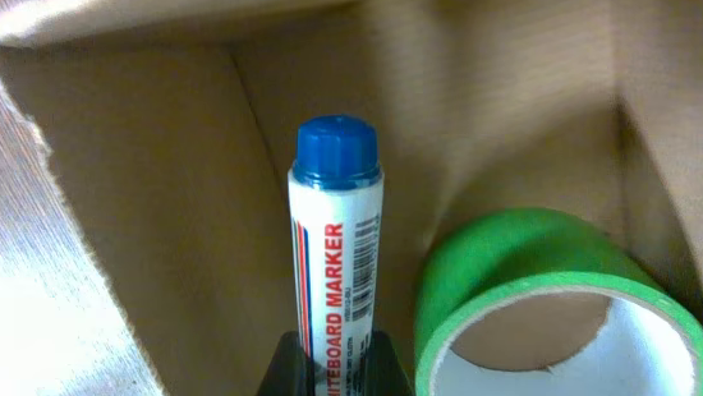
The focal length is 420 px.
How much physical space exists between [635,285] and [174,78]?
141mm

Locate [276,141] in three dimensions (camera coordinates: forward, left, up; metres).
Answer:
(0.164, 0.030, 0.023)

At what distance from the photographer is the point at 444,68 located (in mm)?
148

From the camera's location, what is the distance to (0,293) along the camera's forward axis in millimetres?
213

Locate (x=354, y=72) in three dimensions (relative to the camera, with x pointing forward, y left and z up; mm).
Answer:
(152, -1, 46)

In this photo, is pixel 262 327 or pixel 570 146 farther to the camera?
pixel 570 146

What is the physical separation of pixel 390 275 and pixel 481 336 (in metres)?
0.050

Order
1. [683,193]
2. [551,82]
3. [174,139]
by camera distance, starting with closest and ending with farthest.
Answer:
[174,139] < [683,193] < [551,82]

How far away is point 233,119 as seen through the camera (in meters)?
0.142

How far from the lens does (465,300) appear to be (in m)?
0.127

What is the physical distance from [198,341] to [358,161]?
0.066 metres

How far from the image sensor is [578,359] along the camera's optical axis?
18.2 cm

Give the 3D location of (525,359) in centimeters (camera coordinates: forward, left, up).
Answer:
(18.9, -7.9, -7.3)

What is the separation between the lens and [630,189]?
153 mm

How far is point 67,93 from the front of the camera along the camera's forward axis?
74 millimetres

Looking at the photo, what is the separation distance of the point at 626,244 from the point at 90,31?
0.186m

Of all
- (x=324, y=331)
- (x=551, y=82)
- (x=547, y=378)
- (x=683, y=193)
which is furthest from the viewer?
(x=547, y=378)

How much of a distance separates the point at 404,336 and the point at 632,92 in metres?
0.133

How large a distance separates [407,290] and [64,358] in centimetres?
19.7

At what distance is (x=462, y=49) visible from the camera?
14.6 centimetres

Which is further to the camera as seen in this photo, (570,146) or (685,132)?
(570,146)

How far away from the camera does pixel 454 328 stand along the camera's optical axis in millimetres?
127

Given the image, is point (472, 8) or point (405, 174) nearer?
point (472, 8)
